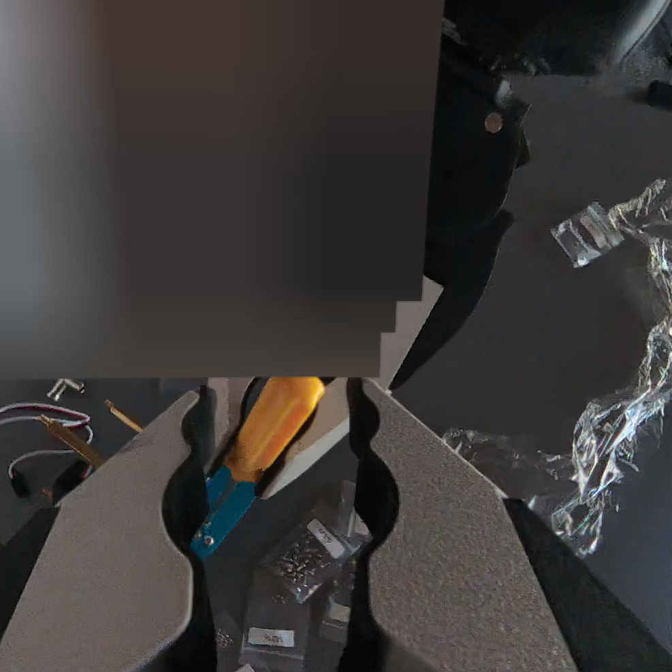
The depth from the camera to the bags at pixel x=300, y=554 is 35.0 cm.
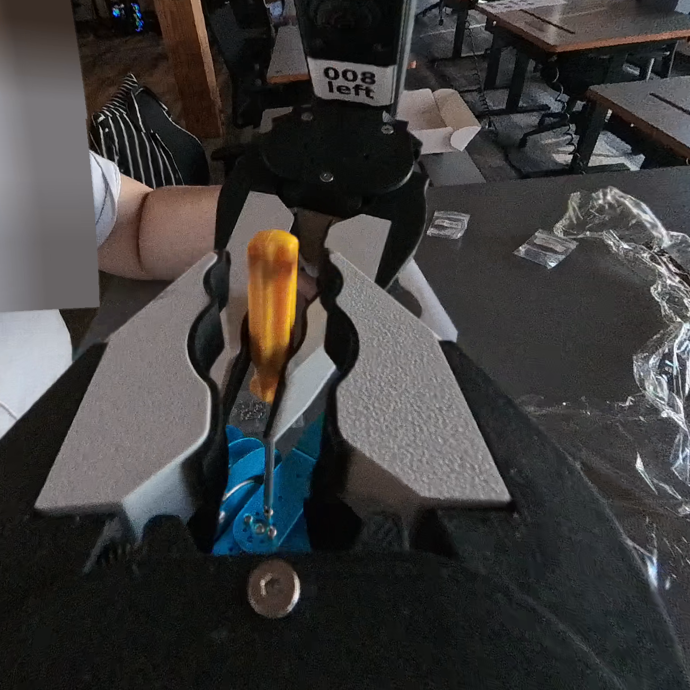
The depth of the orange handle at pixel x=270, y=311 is 14.5 cm.
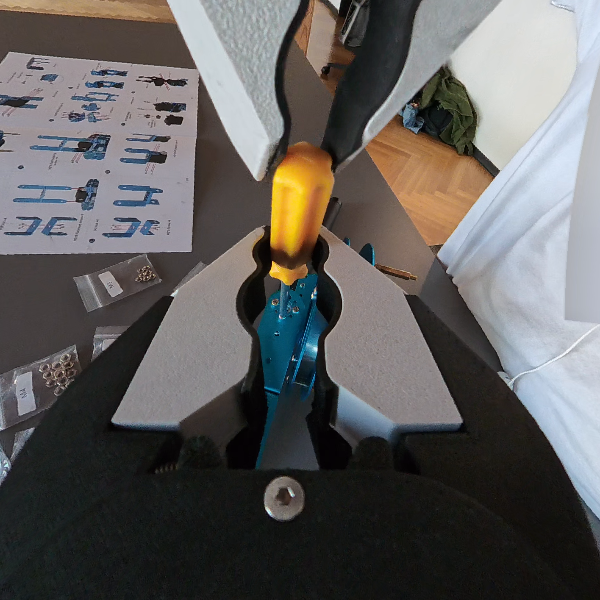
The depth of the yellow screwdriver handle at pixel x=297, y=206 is 9.3 cm.
